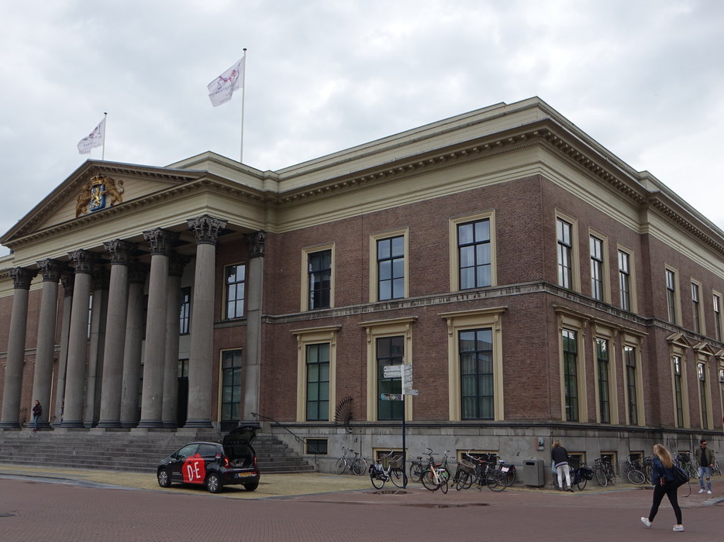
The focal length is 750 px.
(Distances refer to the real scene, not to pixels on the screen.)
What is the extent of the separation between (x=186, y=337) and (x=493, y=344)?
18949 mm

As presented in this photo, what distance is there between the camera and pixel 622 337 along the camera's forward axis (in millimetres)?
34723

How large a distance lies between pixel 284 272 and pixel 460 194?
10.4 m

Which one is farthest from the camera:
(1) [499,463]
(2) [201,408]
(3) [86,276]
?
(3) [86,276]

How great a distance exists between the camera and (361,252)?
3482 cm

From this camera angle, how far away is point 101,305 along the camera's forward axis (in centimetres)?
4540

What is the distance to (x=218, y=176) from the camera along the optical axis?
35.5m

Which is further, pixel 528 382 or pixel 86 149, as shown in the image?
pixel 86 149

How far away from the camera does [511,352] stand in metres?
29.2

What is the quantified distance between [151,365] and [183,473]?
39.2 ft

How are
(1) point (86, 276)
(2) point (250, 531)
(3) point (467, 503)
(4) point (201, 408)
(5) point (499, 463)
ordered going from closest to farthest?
(2) point (250, 531) → (3) point (467, 503) → (5) point (499, 463) → (4) point (201, 408) → (1) point (86, 276)

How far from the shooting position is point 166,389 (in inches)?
1538

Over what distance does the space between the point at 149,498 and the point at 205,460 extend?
9.79 ft

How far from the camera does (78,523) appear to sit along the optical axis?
47.3 feet

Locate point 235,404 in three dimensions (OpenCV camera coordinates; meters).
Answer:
(-6.46, 6.81, 38.04)

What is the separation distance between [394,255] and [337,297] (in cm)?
347

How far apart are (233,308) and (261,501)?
1942 centimetres

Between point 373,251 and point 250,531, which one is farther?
point 373,251

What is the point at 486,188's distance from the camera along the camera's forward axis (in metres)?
31.4

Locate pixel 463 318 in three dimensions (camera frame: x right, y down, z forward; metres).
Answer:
(4.13, 1.94, 30.78)

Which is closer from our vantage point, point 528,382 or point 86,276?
point 528,382

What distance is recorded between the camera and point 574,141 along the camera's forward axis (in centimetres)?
3127

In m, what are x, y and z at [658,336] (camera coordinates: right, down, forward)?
(14.55, 3.23, 37.61)
